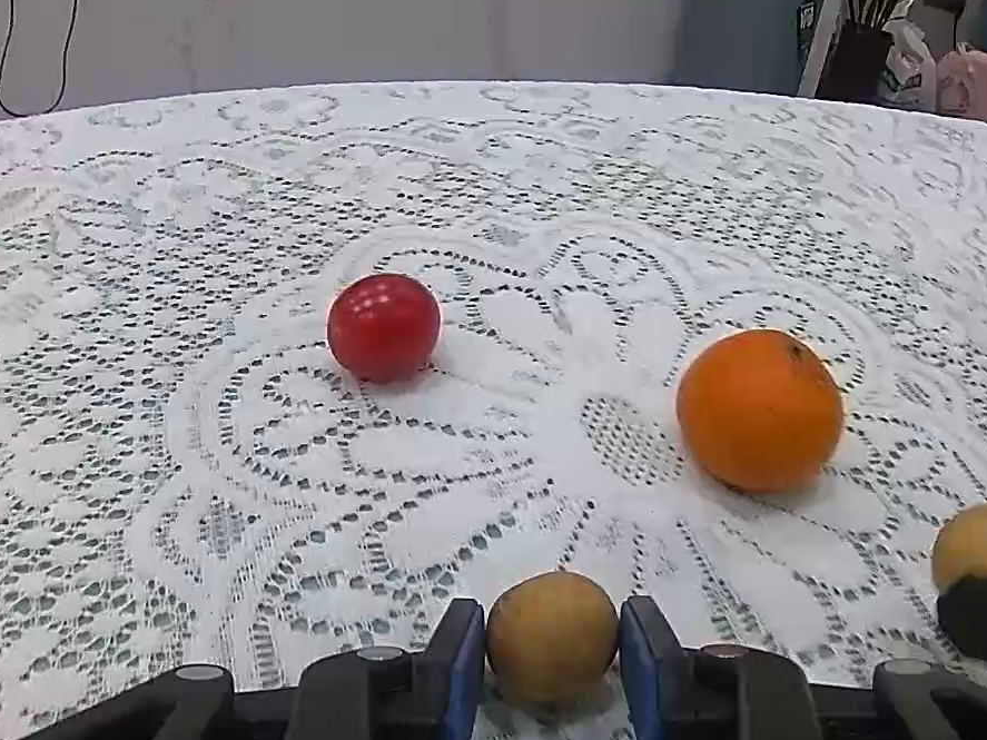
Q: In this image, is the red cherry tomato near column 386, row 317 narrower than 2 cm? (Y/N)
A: N.
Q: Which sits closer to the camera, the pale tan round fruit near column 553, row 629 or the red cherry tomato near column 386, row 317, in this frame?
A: The pale tan round fruit.
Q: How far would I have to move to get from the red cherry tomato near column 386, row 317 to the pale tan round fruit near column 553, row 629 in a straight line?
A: ~11.0 cm.
